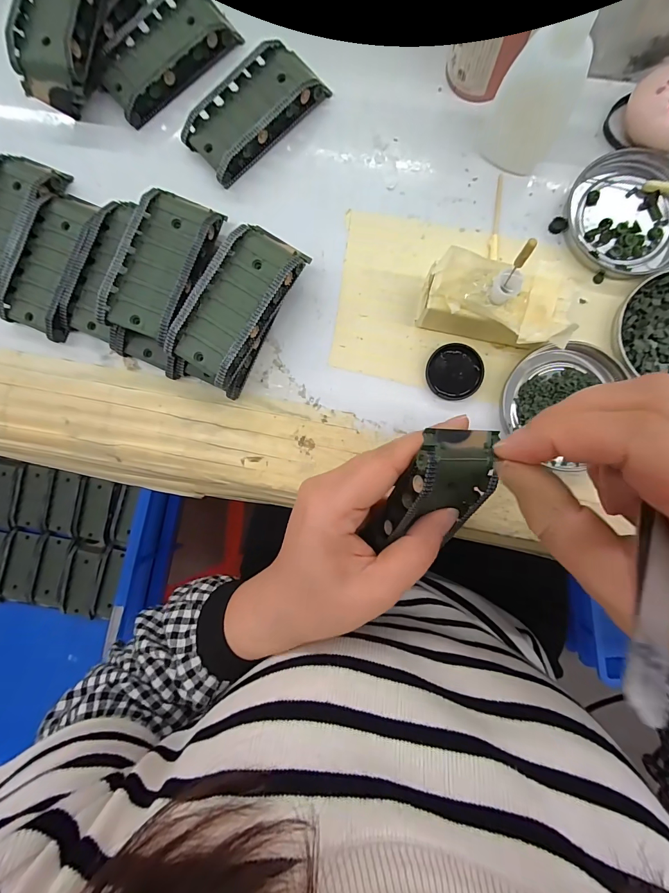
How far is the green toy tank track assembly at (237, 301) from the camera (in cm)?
23.2
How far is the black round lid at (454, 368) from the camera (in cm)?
23.9
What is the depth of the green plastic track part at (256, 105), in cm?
24.6
